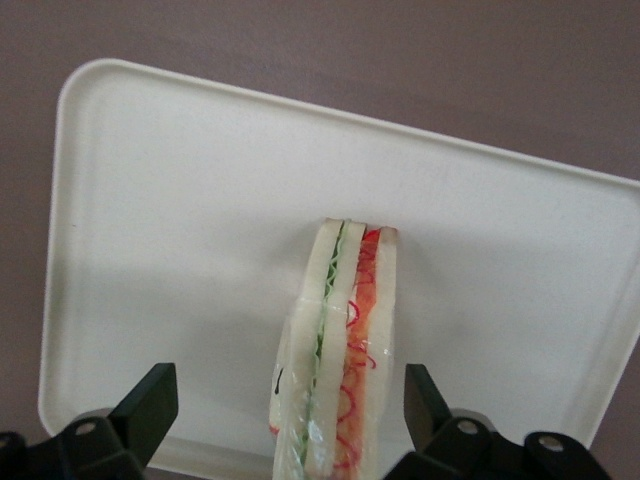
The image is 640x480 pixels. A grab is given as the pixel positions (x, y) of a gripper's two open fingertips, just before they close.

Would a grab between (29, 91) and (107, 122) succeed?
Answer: Yes

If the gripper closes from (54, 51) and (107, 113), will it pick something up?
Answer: Yes

